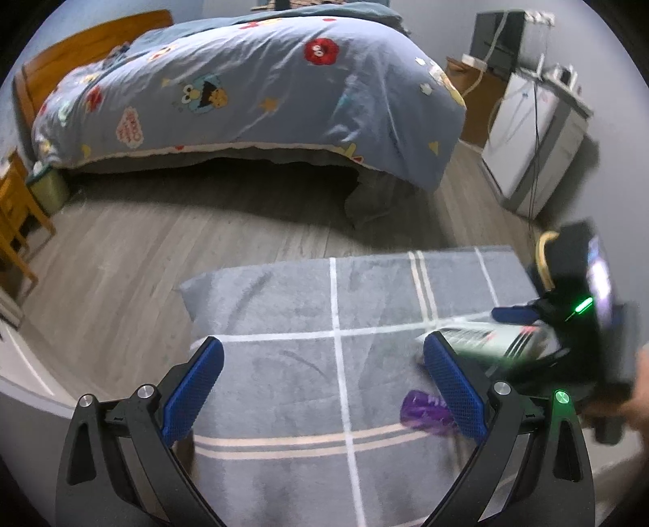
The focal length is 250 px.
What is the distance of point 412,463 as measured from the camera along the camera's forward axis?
193mm

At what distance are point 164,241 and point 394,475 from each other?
75.5 centimetres

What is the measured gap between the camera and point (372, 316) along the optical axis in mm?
294

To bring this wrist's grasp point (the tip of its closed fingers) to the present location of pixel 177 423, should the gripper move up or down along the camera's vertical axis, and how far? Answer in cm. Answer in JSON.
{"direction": "down", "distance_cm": 1.8}

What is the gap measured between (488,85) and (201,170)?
1525 mm

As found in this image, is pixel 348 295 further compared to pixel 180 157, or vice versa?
pixel 180 157

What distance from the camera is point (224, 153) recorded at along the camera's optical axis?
0.633 m

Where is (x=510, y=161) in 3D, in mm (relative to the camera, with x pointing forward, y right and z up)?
(773, 786, 450)

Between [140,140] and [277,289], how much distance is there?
752mm

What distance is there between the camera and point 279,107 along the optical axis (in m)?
0.489

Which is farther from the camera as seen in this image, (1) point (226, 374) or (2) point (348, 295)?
(2) point (348, 295)

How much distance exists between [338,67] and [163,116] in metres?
0.514

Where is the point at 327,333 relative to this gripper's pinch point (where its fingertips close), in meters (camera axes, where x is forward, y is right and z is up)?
(0.148, 0.003, -0.039)

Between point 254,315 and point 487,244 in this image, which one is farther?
point 487,244

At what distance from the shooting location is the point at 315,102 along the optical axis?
1.547ft

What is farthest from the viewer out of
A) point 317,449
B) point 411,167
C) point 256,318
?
point 411,167

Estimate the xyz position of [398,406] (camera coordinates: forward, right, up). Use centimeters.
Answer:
(23.3, 7.9, -15.0)

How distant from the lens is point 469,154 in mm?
1126

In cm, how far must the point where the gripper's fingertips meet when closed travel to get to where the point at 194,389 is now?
7.3

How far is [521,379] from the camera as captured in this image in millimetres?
131

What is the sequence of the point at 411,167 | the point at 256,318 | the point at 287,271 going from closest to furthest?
the point at 256,318 < the point at 287,271 < the point at 411,167

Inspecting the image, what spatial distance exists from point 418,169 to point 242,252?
1.588 feet

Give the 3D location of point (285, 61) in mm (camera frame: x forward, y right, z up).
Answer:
(413, -89, 462)

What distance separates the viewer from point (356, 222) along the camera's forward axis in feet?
2.295

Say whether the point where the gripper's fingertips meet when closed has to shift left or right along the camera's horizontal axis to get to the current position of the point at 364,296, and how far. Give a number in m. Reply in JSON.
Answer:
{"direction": "right", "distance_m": 0.049}

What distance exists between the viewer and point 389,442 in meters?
0.209

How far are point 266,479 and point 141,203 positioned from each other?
3.049ft
